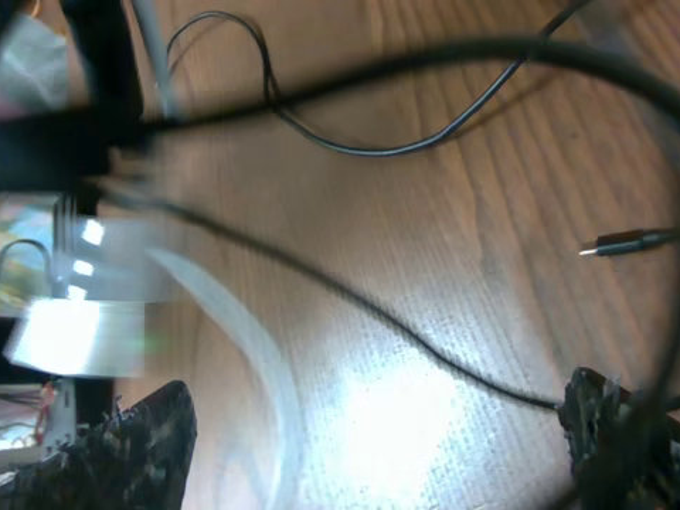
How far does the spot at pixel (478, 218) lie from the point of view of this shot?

About 24.1cm

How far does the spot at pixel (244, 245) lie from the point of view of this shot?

About 36.3cm

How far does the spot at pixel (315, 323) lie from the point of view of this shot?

About 30.2cm

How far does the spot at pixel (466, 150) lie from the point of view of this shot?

About 25.3cm

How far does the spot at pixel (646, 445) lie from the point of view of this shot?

About 6.5cm

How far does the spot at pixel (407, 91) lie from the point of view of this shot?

About 28.7cm

